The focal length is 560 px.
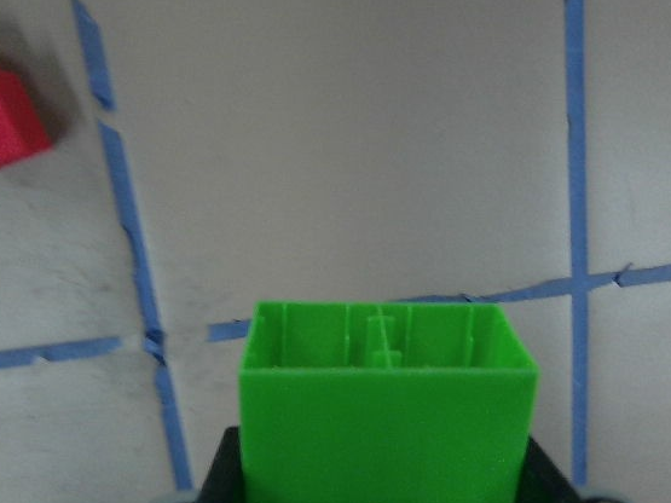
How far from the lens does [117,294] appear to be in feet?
0.952

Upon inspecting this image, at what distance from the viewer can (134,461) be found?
0.315 meters

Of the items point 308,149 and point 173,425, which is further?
point 173,425

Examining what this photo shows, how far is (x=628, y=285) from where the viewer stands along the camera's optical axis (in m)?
0.321

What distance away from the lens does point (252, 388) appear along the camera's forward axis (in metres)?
0.118

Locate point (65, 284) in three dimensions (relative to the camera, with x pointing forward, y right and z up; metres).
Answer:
(0.286, -0.138, -0.017)

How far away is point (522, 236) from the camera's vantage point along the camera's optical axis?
307mm

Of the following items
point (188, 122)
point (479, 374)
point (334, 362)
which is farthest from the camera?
point (188, 122)

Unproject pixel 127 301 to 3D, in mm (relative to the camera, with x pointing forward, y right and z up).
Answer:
(292, -108, -26)

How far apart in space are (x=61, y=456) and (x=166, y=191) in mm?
161

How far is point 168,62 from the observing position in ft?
0.873

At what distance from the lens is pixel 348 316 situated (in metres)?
0.142

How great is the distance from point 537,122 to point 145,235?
0.687 feet

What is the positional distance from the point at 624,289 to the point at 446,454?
9.61 inches

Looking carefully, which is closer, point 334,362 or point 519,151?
point 334,362

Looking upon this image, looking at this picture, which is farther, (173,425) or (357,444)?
(173,425)

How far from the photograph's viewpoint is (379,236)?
29.8 centimetres

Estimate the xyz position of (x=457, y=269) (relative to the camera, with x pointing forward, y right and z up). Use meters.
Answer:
(0.307, 0.067, -0.010)

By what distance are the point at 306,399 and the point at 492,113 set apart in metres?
0.216

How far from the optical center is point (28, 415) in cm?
30.1

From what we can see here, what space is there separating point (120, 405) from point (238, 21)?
21.0cm

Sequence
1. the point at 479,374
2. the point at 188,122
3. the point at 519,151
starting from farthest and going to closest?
the point at 519,151 → the point at 188,122 → the point at 479,374

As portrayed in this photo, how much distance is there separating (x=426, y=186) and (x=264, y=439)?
0.198 m
